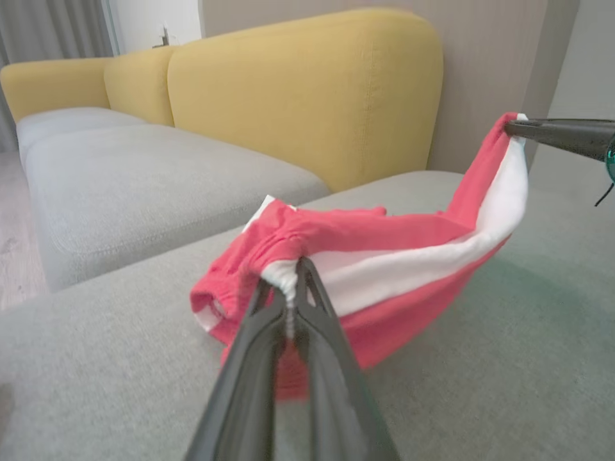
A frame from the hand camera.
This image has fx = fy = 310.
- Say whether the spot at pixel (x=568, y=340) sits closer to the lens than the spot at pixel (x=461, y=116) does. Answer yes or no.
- yes
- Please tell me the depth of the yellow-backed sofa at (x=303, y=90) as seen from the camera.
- about 30.4 in
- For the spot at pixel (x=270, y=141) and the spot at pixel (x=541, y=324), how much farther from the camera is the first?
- about 26.3 in
